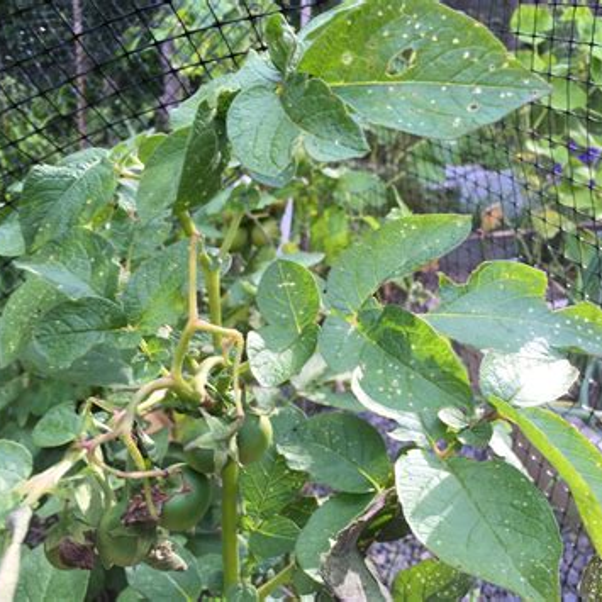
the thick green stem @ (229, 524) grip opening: 0.6 centimetres
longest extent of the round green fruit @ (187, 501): 2.1 centimetres
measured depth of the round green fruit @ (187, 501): 43.2 centimetres
